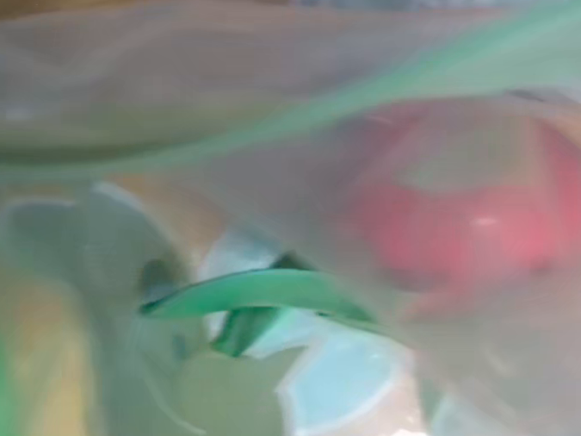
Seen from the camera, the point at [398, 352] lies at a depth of 27.9 centimeters.
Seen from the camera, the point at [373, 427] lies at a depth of 27.6 centimeters.
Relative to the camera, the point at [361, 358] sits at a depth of 27.6 centimeters.
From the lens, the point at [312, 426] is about 27.5 centimeters away.
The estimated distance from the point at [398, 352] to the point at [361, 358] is 1.8 centimeters.
